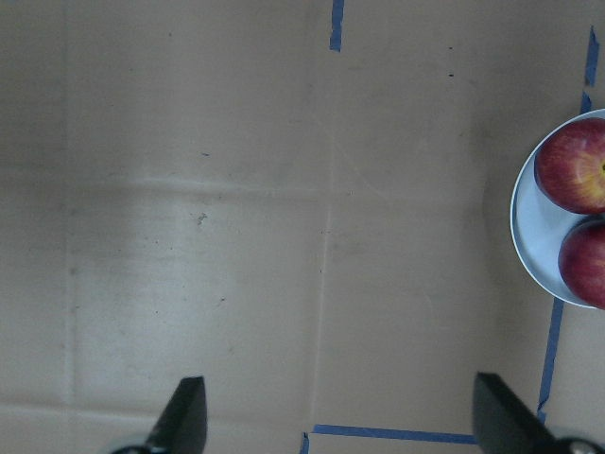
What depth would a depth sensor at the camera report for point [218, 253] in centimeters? 43cm
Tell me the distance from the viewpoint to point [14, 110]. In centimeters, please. 41cm
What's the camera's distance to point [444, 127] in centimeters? 41cm
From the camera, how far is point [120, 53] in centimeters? 40cm
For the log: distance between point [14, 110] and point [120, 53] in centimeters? 12cm
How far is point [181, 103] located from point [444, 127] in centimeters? 25cm
